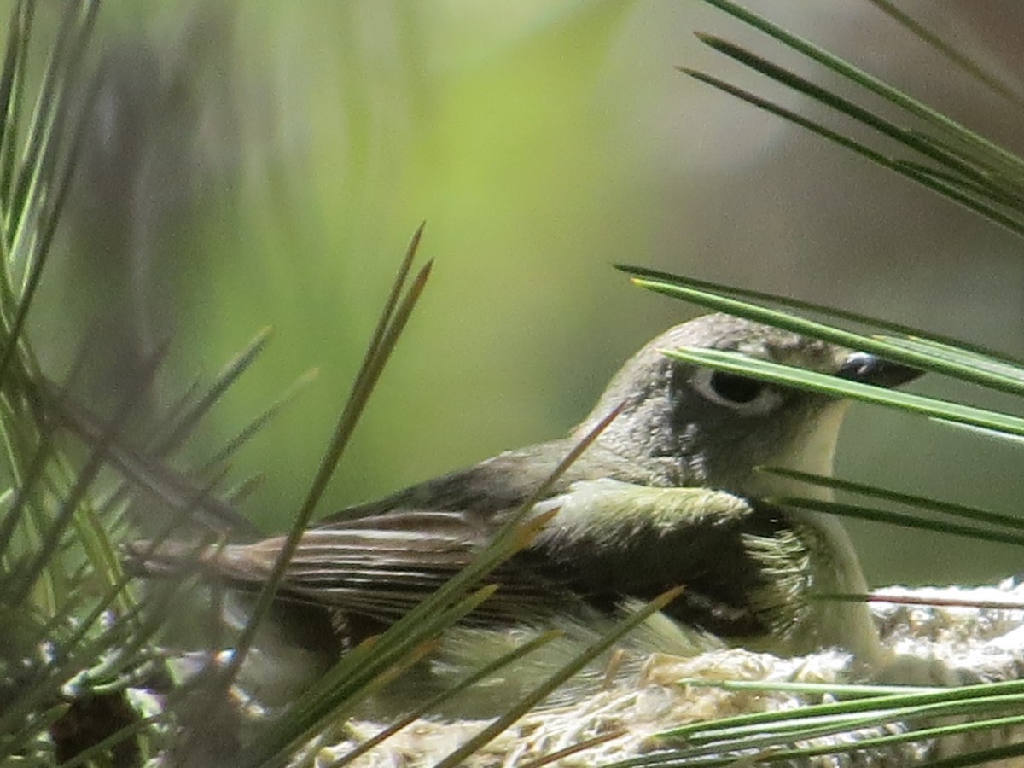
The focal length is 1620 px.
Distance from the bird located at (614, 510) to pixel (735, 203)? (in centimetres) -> ~9.1 centimeters
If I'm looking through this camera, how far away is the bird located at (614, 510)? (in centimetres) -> ~23.8 centimeters
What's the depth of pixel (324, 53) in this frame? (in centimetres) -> ~25.0 centimeters
